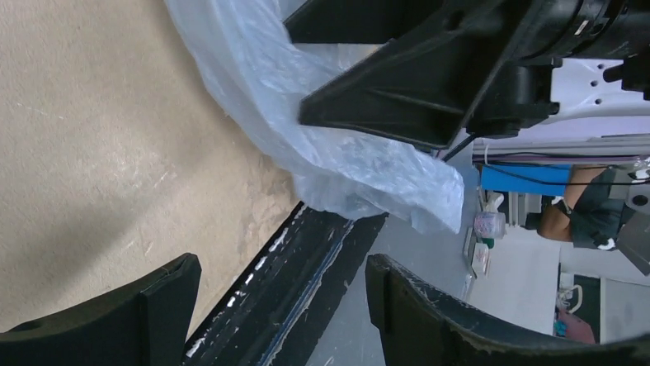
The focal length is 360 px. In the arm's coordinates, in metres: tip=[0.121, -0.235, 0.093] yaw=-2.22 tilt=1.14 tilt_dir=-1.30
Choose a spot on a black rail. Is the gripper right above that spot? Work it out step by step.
Black rail: pixel (305, 257)
Going straight down, the gripper lands at: (170, 243)
Offset right in the picture ≈ 0.127 m
Offset up in the picture ≈ -0.024 m
Picture right, in the arm's axes = (cos(yaw), sin(yaw)) = (cos(-2.22), sin(-2.22)) = (-0.605, -0.797)
Picture up, in the arm's axes = (-sin(yaw), cos(yaw)) = (0.797, -0.605)
Move = offset right · picture right + offset up · picture up = 0.127 · (-0.605, -0.797) + (-0.024) · (0.797, -0.605) = (-0.096, -0.087) m
Target = tip + move = (0.121, -0.235) + (-0.096, -0.087) = (0.025, -0.322) m
Distance to move = √((-0.096)² + (-0.087)²) = 0.130 m
Lined up (within 0.02 m)? 0.130 ≥ 0.02, so no
